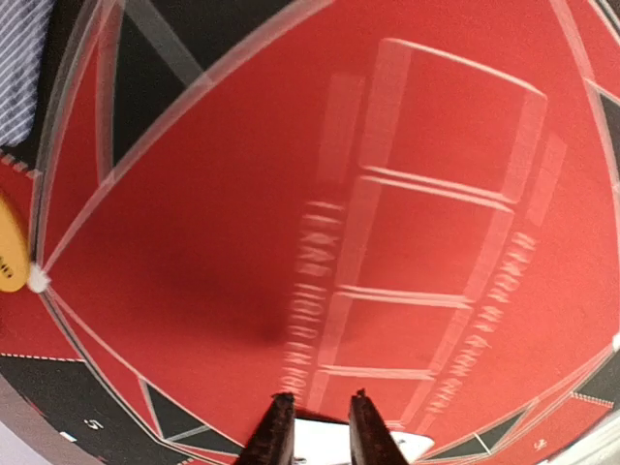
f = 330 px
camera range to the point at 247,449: 6.2 centimeters
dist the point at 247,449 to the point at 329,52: 9.5 centimeters
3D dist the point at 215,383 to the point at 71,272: 7.1 centimeters
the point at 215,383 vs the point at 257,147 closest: the point at 257,147
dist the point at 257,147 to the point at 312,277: 4.1 centimeters
